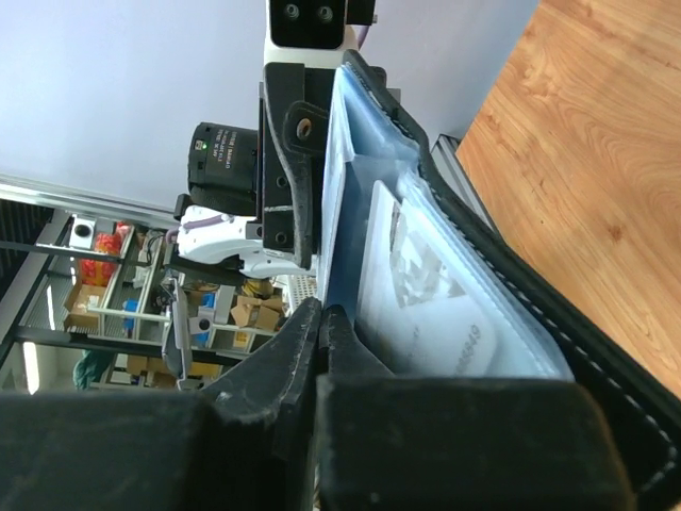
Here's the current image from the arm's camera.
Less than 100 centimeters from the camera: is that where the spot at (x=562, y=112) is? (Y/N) Y
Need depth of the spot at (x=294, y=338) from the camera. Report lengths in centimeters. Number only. 10.6
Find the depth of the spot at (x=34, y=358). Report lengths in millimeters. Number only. 4293
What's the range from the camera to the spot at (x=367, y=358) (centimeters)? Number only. 9.3
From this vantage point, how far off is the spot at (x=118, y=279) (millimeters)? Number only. 4237
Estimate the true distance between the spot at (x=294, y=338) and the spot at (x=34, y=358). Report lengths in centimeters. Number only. 517.1
